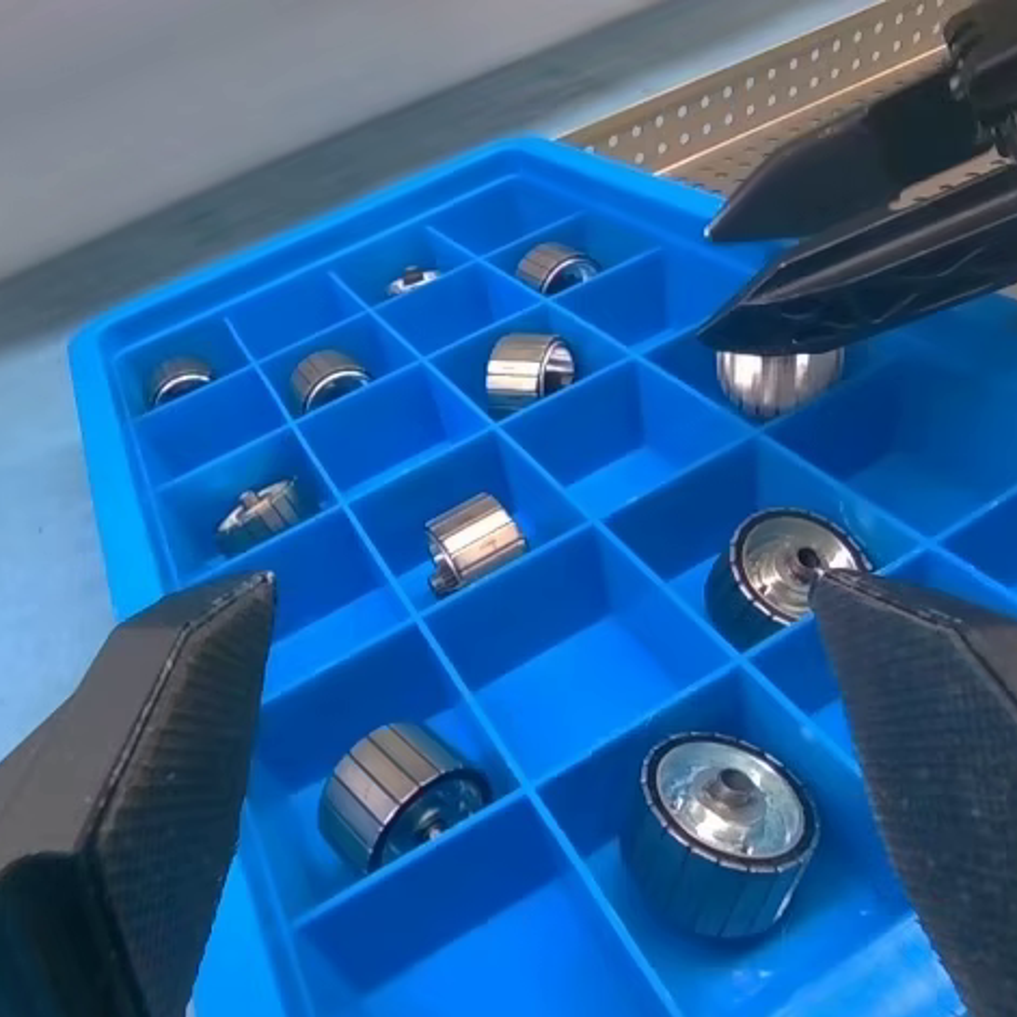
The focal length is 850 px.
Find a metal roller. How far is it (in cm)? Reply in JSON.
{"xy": [720, 843], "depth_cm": 15.4}
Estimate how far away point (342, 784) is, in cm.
18.3
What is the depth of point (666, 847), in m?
0.157
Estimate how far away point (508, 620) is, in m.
0.221
